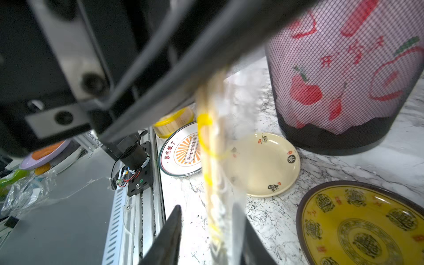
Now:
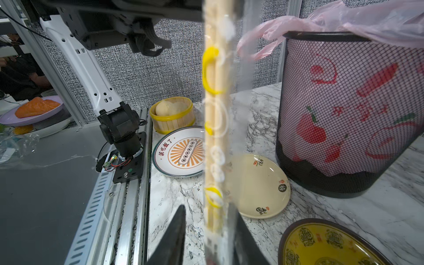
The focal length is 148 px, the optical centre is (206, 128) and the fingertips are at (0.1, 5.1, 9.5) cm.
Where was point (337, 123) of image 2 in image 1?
[329, 75]
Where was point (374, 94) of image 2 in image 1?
[361, 29]
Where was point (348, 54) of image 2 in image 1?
out of view
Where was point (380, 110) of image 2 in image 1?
[372, 45]
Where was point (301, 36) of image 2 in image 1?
out of view
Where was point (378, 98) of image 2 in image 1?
[367, 32]
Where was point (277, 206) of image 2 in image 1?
[289, 178]
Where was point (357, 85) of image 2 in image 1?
[338, 26]
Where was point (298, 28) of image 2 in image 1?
out of view
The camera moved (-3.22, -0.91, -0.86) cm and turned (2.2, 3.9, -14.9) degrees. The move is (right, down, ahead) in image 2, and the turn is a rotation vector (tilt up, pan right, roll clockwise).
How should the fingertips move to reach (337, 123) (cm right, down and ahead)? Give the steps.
In image 1: (329, 75)
Lens distortion: small
Without the rotation = (329, 75) rotated by (-2.2, -3.9, 14.9) degrees = (320, 114)
Shift in x = 320 - 337 = -17 px
Pixels from centre = 320 - 206 = 114 px
Depth = (focal length * move right - pixels from centre * move ahead) / shift = (148 * (-3.22) - 114 * (-0.86)) / (-17) = (-476.56 - (-98.04)) / (-17) = -378.52 / (-17) = 22.3 cm
Right of the camera = (x - centre x) * depth / focal length = (337 - 206) * 22.3 / 148 = 19.7 cm
Down from the camera = (y - centre y) * depth / focal length = (123 - 128) * 22.3 / 148 = -0.8 cm
From the fingertips = (right, down, depth) - fingertips = (19.7, -0.8, 22.3) - (0.1, 5.1, 9.5) = (19.6, -5.9, 12.8) cm
Between the fingers? no
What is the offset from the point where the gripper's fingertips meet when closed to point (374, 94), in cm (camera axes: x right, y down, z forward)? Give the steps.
In image 1: (361, 29)
Lens distortion: small
Without the rotation = (361, 29) rotated by (-2.2, -3.9, 14.9) degrees = (356, 81)
Shift in x = 356 - 374 = -18 px
Pixels from centre = 356 - 206 = 150 px
Depth = (focal length * move right - pixels from centre * move ahead) / shift = (148 * (-3.22) - 150 * (-0.86)) / (-18) = (-476.56 - (-129)) / (-18) = -347.56 / (-18) = 19.3 cm
Right of the camera ~ 22.0 cm
Down from the camera ~ -4.1 cm
From the fingertips = (right, down, depth) - fingertips = (22.0, -4.1, 19.3) - (0.1, 5.1, 9.5) = (21.9, -9.2, 9.8) cm
Between the fingers? no
